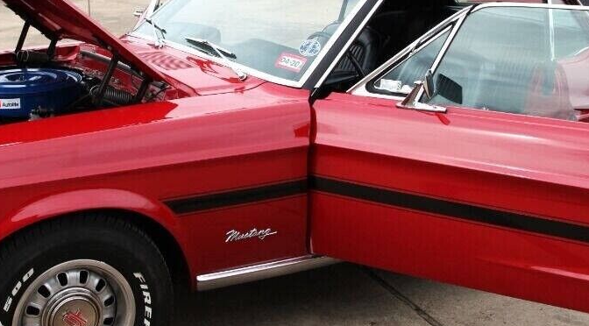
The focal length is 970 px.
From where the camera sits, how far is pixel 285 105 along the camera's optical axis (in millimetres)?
3750

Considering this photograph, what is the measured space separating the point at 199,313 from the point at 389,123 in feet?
4.25

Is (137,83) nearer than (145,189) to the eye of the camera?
No

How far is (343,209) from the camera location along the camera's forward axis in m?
3.75

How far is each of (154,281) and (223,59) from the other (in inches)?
46.2

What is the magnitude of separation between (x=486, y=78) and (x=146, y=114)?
133 cm

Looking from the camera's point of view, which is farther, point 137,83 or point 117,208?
point 137,83

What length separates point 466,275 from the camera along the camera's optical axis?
3.58 m

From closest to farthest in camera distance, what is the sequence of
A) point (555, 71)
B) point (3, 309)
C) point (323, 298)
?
point (3, 309), point (555, 71), point (323, 298)

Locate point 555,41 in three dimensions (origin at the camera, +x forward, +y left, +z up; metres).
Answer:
(3.87, -1.04, 0.48)

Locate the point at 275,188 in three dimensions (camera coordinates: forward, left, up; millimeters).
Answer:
(3717, 73, -98)

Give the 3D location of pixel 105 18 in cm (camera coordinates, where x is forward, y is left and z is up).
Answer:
(1399, 275, 210)

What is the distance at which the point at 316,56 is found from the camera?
4.00m

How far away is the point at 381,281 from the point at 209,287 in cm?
125

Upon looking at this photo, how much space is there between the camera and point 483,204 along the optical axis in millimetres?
3504

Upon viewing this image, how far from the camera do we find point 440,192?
11.7ft

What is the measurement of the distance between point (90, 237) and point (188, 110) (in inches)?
24.2

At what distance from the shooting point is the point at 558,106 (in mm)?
3673

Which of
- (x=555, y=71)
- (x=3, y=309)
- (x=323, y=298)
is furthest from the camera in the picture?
(x=323, y=298)

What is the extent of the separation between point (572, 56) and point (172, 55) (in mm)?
1736

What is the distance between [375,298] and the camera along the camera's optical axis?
14.8 ft

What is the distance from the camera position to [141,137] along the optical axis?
3417 mm

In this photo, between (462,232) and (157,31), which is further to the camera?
(157,31)
